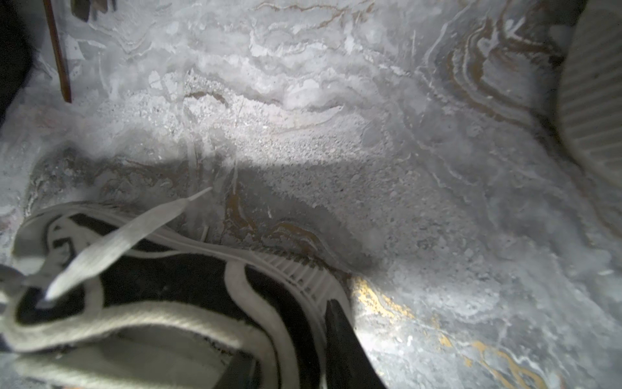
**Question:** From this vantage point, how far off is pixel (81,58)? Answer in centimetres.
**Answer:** 19.9 cm.

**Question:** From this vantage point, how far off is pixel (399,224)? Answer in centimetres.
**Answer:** 12.2 cm.

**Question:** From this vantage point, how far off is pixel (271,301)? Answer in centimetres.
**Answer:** 8.9 cm.

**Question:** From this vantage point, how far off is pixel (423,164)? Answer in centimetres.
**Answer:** 11.8 cm.

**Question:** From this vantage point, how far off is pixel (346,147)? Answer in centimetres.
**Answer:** 13.0 cm.

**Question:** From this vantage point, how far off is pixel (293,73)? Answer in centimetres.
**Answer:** 13.9 cm.

